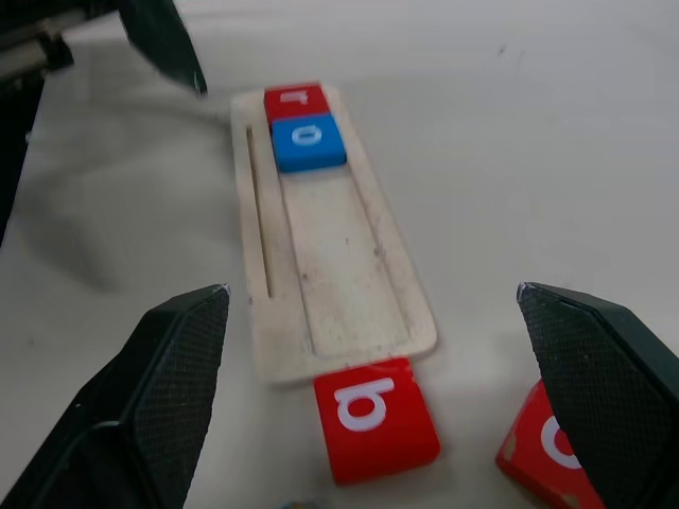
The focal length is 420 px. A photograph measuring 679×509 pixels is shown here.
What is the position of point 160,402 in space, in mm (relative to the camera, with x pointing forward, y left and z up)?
(63, 27, -23)

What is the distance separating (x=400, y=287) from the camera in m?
0.15

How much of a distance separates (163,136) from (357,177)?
0.341 ft

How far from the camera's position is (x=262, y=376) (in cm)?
12.9

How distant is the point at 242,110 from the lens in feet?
0.73

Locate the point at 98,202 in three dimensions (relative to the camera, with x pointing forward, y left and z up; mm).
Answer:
(183, 105, 23)

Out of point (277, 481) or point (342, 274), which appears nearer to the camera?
point (277, 481)

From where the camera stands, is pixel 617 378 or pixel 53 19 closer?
pixel 617 378

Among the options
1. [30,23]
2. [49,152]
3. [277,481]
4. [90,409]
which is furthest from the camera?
[49,152]

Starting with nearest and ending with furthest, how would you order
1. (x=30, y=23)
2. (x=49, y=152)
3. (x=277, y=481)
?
1. (x=277, y=481)
2. (x=30, y=23)
3. (x=49, y=152)

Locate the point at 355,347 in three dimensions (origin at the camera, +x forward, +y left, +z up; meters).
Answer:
(0.132, -0.007, -0.029)

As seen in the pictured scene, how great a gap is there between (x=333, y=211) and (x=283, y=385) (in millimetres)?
75

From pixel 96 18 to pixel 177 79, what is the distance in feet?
0.16

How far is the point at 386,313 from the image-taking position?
5.49 inches

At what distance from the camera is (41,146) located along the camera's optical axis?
0.690ft

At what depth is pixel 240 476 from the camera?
11.1 centimetres

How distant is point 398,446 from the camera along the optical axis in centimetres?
11.1

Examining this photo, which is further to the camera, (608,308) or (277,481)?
(277,481)

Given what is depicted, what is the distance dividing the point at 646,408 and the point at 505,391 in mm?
62

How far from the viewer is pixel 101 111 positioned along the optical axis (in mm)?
228

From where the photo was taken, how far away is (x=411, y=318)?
137 millimetres

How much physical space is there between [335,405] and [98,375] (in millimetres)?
71

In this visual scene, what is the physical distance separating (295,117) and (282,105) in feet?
0.04
